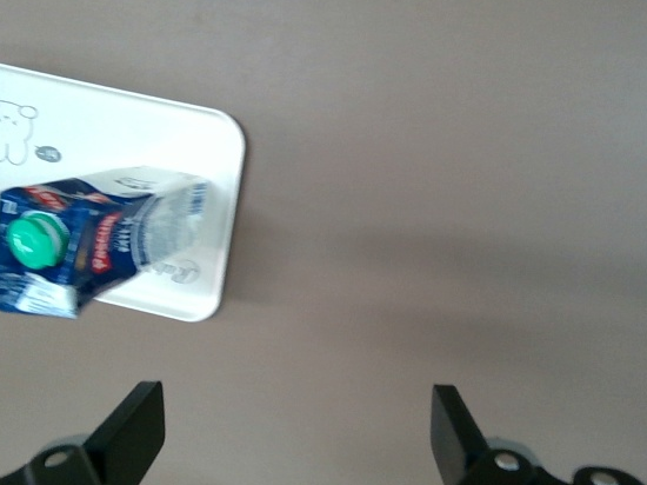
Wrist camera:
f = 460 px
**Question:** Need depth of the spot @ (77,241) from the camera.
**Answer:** 0.281m.

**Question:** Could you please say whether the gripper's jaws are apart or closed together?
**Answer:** They are apart.

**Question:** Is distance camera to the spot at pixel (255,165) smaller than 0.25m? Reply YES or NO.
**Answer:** NO.

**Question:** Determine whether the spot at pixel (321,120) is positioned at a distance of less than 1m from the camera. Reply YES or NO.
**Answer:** YES.

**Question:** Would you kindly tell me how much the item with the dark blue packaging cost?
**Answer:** I'm sorry, but I can't tell its price from the photo.

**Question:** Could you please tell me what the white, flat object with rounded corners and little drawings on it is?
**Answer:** It looks like a white tray decorated with small cartoon drawings.

